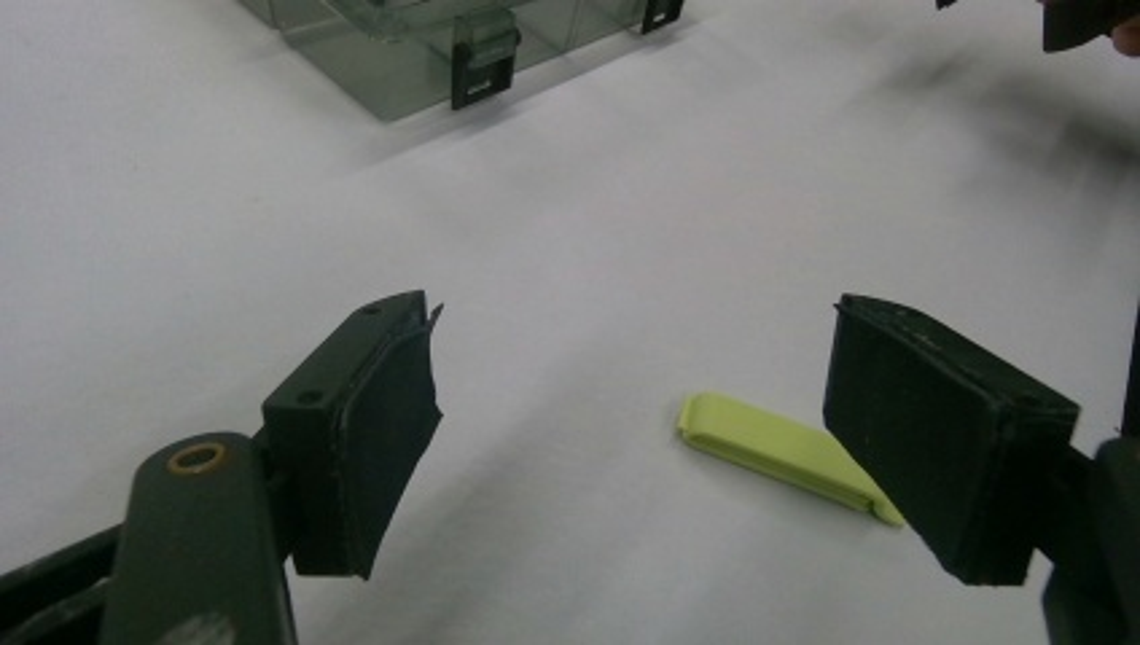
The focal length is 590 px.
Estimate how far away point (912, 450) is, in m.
0.081
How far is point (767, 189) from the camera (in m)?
0.233
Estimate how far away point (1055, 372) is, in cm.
21.0
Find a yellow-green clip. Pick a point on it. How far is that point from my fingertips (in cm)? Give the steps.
Where the fingertips would meet: at (619, 361), depth ≈ 11.4 cm
Yellow-green clip: at (770, 444), depth ≈ 15.0 cm
Ahead = object depth − fingertip depth = 15.0 − 11.4 = 3.6 cm
Right of the fingertips ≈ 4.2 cm
Down from the fingertips ≈ 2.4 cm
Total distance = √(ahead² + right² + down²) = √(3.6² + 4.2² + 2.4²) = 6.0 cm
